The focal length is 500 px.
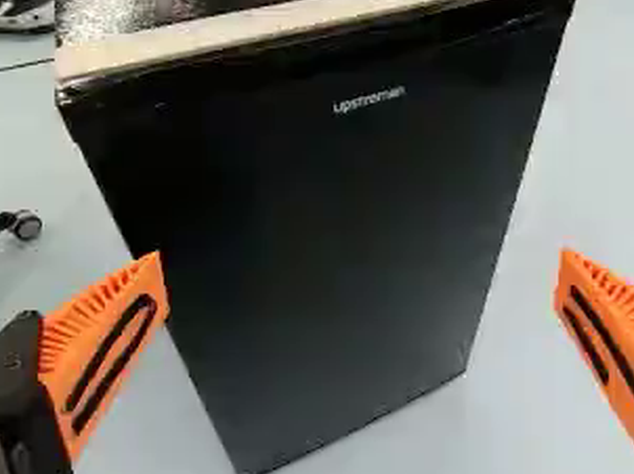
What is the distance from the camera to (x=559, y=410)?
98.1 cm

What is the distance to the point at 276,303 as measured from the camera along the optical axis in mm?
580

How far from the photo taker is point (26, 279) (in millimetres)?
1277

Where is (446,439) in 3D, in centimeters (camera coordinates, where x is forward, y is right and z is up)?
(97.2, 24.0, -36.6)

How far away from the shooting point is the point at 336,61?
38.8 cm

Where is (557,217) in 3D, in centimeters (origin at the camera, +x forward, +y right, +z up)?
(127.6, 63.2, 5.2)

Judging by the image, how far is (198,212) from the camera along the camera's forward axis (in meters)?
0.44

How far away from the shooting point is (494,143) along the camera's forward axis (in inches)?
21.01

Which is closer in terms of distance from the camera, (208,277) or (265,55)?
(265,55)

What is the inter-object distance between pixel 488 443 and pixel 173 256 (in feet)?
2.46

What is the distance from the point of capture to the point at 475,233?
0.65 m

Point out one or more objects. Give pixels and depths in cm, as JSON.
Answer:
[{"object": "door", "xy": [341, 219], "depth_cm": 52.1}]

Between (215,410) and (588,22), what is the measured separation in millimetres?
2135

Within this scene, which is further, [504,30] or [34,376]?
[504,30]

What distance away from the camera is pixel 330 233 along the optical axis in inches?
20.85

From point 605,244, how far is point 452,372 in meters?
0.57

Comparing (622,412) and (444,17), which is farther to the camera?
(444,17)

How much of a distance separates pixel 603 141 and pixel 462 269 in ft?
3.50
